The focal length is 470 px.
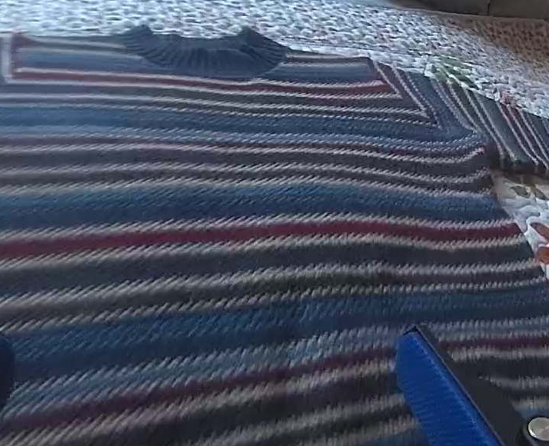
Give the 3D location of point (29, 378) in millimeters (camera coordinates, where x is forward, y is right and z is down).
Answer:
(214, -125, 84)

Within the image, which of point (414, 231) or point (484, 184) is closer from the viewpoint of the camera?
point (414, 231)

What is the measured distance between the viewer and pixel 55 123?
0.338 m

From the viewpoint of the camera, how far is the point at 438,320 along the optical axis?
1.074 feet

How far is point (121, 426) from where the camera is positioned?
0.218 metres

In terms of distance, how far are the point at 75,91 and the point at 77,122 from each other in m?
0.050

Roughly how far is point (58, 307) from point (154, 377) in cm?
6.8

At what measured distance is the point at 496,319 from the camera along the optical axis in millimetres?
345

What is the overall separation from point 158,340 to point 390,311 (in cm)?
16.0

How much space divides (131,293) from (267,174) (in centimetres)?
15.3

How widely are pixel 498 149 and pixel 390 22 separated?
309mm

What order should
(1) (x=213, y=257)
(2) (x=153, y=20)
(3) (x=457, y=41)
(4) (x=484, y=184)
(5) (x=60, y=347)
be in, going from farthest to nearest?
1. (3) (x=457, y=41)
2. (2) (x=153, y=20)
3. (4) (x=484, y=184)
4. (1) (x=213, y=257)
5. (5) (x=60, y=347)

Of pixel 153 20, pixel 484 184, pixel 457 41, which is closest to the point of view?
pixel 484 184

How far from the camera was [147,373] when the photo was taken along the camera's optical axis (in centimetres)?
23.8

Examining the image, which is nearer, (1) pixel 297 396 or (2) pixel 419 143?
(1) pixel 297 396

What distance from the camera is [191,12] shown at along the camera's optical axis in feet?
1.871

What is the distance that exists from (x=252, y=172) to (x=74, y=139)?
140 millimetres

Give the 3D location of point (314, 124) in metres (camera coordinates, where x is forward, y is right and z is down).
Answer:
(0.448, 0.039, -0.094)

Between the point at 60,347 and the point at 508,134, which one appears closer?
the point at 60,347

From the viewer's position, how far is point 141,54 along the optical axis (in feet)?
1.489

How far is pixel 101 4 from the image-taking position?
53.9 centimetres

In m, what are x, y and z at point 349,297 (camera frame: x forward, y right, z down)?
(0.314, 0.051, 0.050)

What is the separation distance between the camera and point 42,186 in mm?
292
